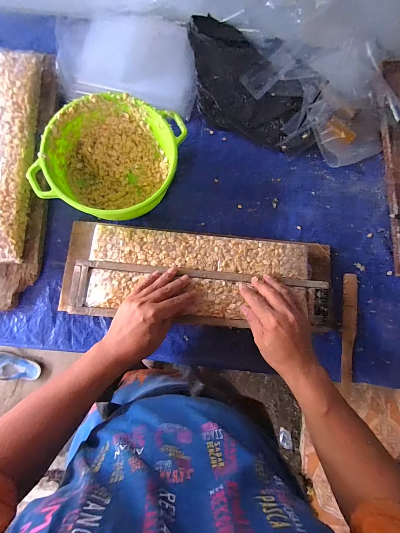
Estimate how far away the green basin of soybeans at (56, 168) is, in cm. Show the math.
Endpoints: (42, 133), (173, 178)
Real span ≈ 23.9 cm
Apparent span = sqrt((173 - 42)^2 + (178 - 133)^2) = 139 px
Focal length ≈ 270 px
Depth = focal length * real span / apparent span = 270 * 23.9 / 139 = 46.4 cm
